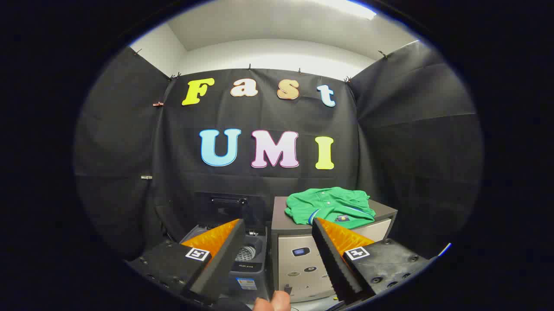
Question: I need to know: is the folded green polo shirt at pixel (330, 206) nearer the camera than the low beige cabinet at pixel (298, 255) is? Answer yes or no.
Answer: No

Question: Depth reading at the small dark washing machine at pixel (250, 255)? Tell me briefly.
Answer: I'd estimate 47.6cm.

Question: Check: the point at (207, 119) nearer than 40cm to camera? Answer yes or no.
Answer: No

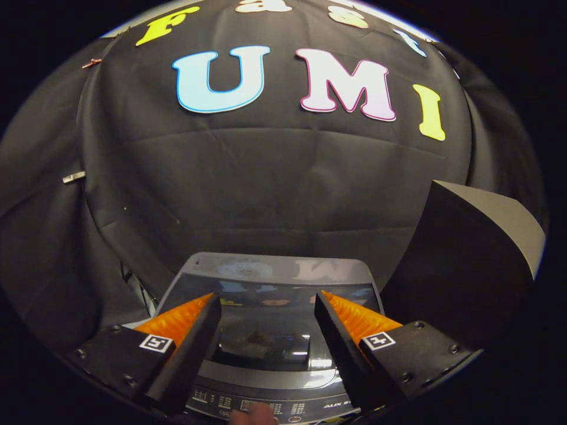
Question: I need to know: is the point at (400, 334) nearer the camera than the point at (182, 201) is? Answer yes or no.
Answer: Yes

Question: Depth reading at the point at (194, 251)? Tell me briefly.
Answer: I'd estimate 71.2cm.

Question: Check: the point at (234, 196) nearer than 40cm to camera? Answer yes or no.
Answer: No

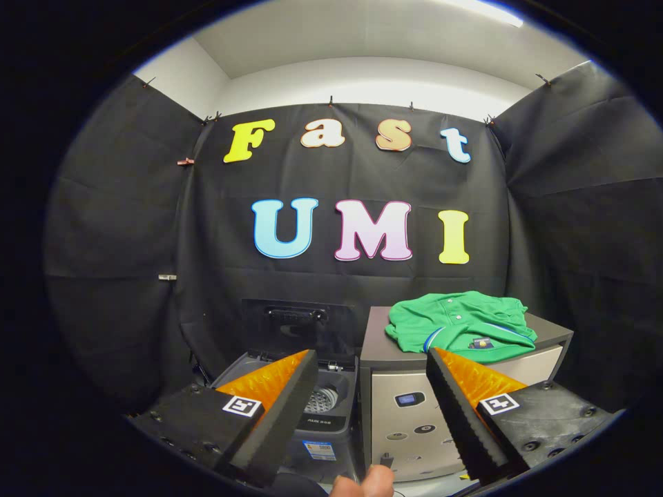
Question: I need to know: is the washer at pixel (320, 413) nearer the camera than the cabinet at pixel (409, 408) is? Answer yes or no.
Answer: No

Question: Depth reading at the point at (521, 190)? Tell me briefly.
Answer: I'd estimate 79.7cm.

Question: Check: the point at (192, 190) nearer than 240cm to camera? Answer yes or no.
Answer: Yes

